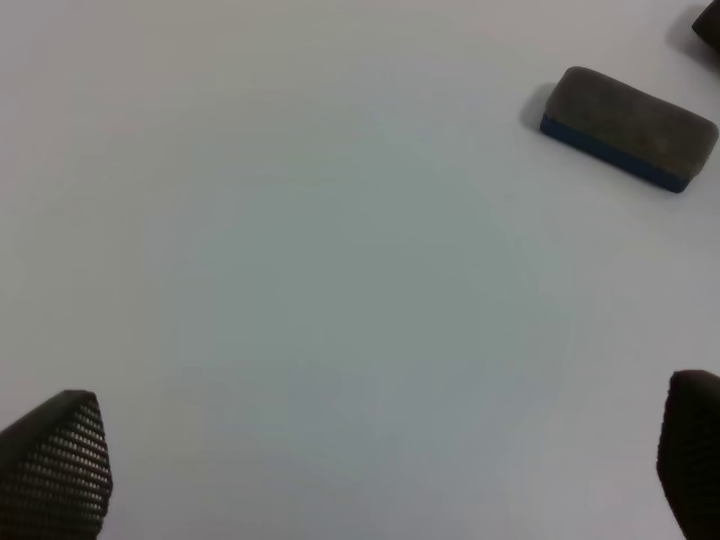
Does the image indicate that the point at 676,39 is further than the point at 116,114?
Yes

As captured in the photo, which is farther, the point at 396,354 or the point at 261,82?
the point at 261,82

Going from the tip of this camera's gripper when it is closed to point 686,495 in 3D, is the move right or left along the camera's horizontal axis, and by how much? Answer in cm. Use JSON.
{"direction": "right", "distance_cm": 4.9}

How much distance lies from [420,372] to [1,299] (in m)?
0.246

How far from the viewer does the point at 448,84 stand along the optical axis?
1.706 ft

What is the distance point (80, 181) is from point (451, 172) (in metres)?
0.246

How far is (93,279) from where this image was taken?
412 mm

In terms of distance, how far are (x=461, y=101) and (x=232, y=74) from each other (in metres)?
0.172

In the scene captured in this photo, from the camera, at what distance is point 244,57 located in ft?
1.716

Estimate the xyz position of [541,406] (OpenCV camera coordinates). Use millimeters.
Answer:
(99, 75, 384)

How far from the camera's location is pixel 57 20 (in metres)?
0.533

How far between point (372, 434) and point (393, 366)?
0.139 feet

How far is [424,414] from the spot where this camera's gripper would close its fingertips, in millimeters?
265

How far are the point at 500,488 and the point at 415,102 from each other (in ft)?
0.926

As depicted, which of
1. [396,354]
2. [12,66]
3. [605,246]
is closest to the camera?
[396,354]

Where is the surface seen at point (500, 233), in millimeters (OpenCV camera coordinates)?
(89, -25, 447)

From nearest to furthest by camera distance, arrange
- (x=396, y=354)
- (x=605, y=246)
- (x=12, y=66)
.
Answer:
(x=396, y=354), (x=605, y=246), (x=12, y=66)

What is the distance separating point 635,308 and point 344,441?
0.644 ft

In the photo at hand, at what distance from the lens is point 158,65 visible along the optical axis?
0.513 meters

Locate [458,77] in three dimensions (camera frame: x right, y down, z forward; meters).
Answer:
(0.072, -0.148, 0.525)

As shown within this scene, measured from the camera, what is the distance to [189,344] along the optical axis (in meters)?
0.393

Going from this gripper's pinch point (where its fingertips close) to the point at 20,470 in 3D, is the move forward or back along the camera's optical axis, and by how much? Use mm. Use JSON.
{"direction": "back", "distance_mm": 27}

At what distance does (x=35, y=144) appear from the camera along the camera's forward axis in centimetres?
46.6

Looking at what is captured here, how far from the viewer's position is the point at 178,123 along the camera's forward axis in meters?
0.484

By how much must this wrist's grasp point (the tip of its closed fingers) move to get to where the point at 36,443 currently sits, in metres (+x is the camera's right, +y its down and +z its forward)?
(-0.050, -0.004, -0.023)

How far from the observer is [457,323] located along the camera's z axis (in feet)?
1.344

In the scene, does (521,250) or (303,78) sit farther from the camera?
(303,78)
